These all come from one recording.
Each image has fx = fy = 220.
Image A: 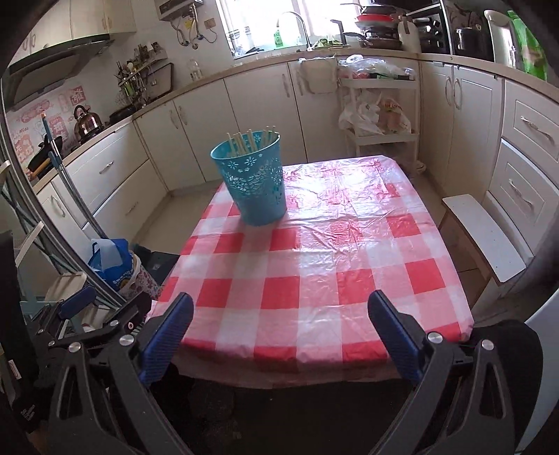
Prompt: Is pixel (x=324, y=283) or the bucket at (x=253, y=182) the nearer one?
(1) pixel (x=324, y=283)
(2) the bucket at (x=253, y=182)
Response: (1) pixel (x=324, y=283)

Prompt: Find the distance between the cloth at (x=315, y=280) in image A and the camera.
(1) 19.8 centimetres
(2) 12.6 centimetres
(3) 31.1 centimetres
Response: (3) 31.1 centimetres

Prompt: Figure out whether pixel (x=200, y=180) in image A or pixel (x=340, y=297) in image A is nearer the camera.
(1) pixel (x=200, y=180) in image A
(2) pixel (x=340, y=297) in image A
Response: (2) pixel (x=340, y=297) in image A

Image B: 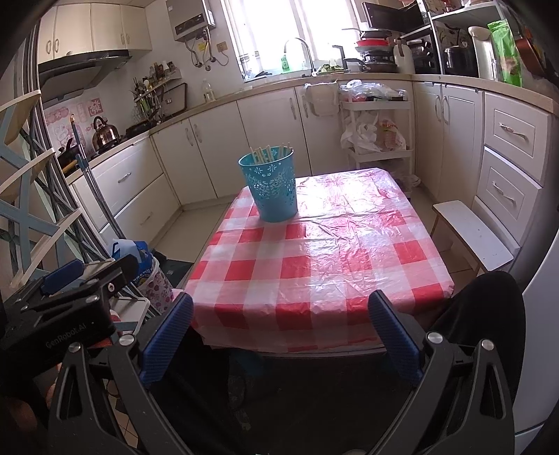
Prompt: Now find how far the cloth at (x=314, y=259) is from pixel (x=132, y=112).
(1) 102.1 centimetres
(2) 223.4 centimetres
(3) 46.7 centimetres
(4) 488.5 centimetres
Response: (2) 223.4 centimetres

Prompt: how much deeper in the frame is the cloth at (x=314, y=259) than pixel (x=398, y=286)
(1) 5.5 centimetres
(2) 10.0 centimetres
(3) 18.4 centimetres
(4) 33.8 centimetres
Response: (2) 10.0 centimetres

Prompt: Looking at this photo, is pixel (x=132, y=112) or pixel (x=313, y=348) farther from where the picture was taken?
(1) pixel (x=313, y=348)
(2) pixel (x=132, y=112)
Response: (2) pixel (x=132, y=112)

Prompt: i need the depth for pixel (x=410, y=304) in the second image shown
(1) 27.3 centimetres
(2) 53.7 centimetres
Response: (1) 27.3 centimetres

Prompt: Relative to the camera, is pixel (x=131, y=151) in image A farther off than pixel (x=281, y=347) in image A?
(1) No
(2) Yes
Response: (2) Yes

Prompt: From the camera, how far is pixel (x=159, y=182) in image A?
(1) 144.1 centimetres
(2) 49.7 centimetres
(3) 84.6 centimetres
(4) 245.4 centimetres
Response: (1) 144.1 centimetres

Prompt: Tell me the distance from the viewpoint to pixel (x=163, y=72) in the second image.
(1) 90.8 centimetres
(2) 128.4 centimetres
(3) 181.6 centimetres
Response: (2) 128.4 centimetres

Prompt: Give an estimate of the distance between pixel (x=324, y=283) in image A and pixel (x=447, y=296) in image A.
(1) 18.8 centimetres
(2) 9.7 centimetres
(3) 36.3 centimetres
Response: (1) 18.8 centimetres

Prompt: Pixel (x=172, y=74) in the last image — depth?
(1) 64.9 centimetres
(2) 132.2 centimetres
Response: (2) 132.2 centimetres

